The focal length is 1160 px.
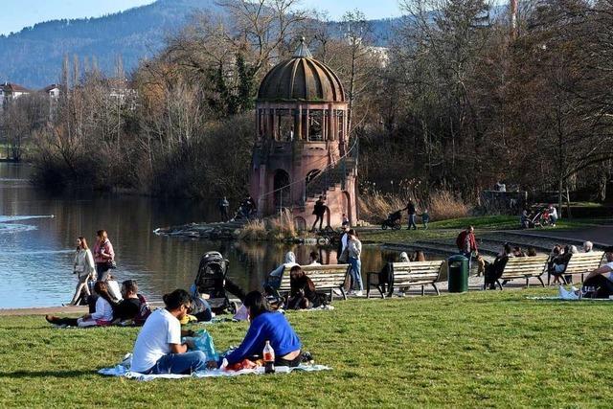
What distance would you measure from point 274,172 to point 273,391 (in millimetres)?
46771

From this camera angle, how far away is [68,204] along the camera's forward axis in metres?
77.9

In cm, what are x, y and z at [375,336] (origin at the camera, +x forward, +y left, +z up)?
(1631, -97, -185)

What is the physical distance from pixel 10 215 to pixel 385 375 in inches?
2249

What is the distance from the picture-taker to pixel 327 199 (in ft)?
183

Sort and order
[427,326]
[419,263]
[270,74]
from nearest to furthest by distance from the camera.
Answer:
[427,326] < [419,263] < [270,74]

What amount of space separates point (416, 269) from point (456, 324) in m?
8.15

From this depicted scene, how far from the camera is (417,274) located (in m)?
25.6

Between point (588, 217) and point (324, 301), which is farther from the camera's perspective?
point (588, 217)

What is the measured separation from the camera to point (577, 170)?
49.3 m

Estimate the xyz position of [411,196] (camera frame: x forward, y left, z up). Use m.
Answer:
(59.84, -5.40, 0.39)

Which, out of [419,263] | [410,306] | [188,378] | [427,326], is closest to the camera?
[188,378]

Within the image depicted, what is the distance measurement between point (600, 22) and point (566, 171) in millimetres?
6993

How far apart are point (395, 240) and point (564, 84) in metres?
9.91

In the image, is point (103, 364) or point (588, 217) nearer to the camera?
point (103, 364)

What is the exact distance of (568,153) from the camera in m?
49.4

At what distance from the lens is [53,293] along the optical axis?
111 ft

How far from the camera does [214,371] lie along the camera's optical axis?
13906 millimetres

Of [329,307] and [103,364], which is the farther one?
[329,307]

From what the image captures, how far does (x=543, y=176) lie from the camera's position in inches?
2077

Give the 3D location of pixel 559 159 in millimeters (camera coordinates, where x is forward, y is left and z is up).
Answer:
(49594, -10801, 1919)

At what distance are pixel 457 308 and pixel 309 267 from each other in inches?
186

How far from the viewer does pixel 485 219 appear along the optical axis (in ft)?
162
